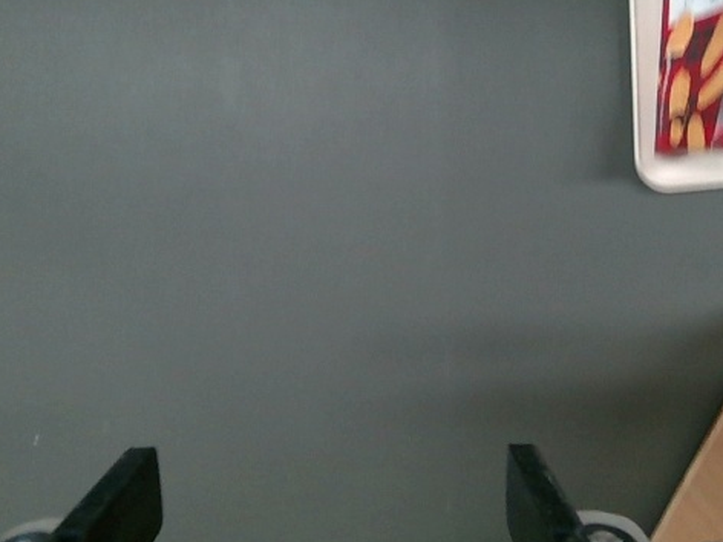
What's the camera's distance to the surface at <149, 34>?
The camera is separated from the surface at <149, 34> by 592 mm.
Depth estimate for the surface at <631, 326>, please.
From the viewpoint of this photo, the surface at <631, 326> is 616 mm away.
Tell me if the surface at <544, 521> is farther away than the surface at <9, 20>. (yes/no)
no
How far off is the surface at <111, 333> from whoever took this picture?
The surface at <111, 333> is at a depth of 652 mm.
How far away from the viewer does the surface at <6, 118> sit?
The surface at <6, 118> lies at roughly 617 mm from the camera.
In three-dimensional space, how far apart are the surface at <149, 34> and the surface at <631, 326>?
The vector from the surface at <149, 34> to the surface at <631, 326> has a length of 578 mm.
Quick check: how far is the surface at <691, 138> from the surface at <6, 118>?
The real-world distance between the surface at <691, 138> and the surface at <6, 118> is approximately 676 mm.
